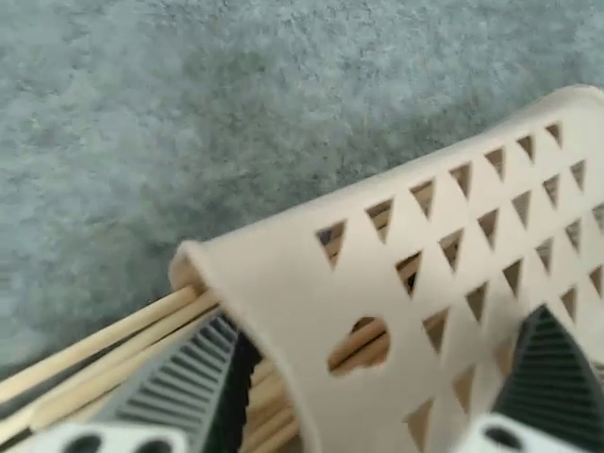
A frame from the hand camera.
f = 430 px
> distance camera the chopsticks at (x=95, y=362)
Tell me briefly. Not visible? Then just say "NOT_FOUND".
Depth: 0.149 m.
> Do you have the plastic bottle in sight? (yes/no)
no
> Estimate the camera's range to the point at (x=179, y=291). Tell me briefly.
The point at (x=179, y=291) sits about 0.161 m away.
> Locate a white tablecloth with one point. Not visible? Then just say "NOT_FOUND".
NOT_FOUND
